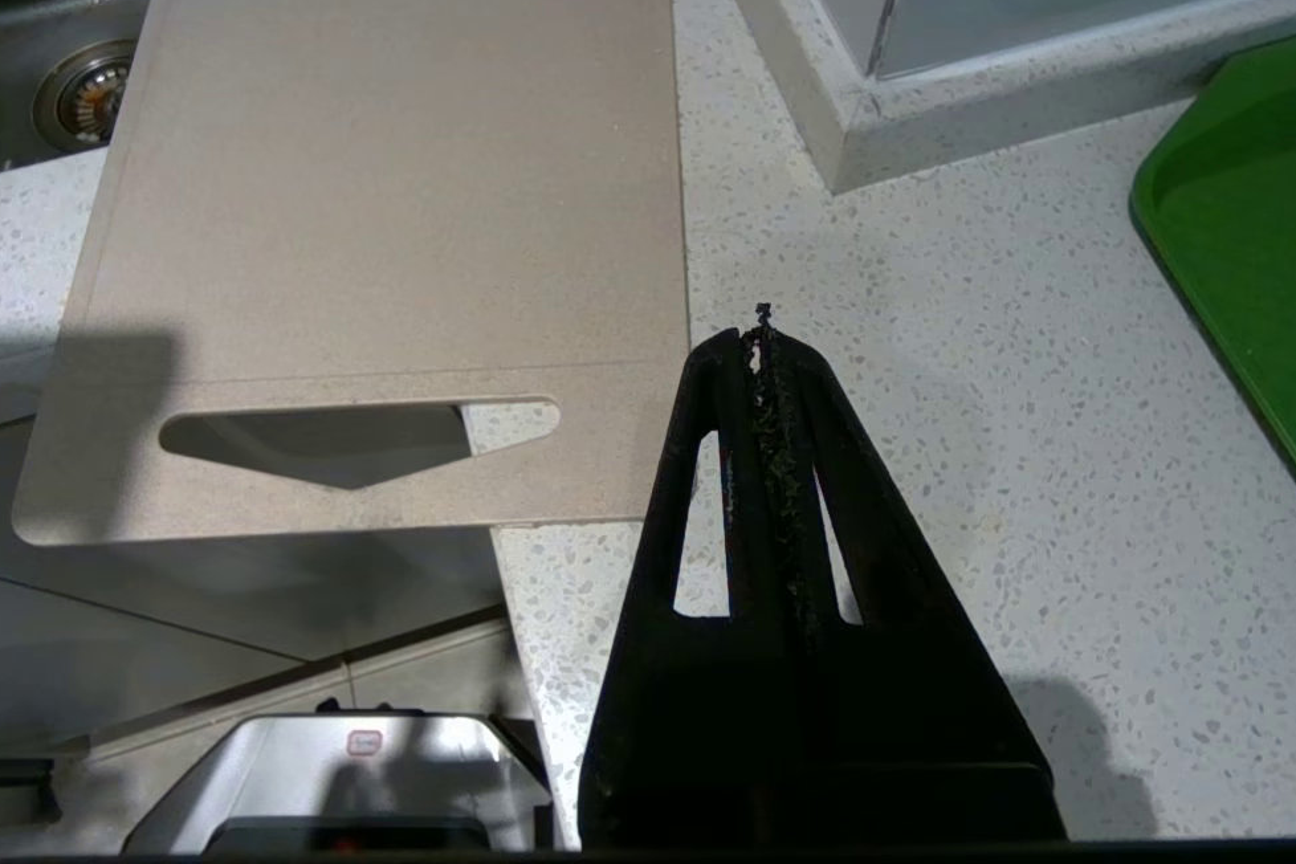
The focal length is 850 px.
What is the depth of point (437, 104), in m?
0.382
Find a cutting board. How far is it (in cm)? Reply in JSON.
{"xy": [391, 176], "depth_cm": 36.5}
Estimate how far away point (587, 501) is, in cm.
30.6
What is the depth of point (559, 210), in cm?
35.7
